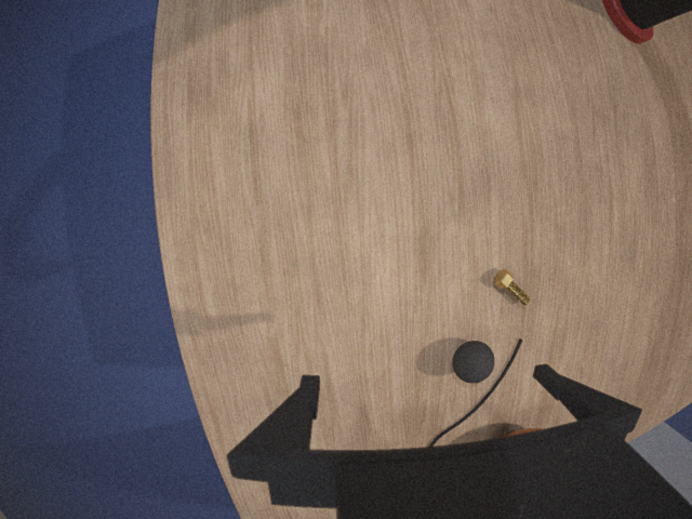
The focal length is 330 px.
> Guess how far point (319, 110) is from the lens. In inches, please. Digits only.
10.1
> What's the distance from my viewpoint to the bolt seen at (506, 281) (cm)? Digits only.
26.9
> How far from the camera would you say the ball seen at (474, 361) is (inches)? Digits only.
10.2
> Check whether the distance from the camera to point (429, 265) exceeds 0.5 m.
no
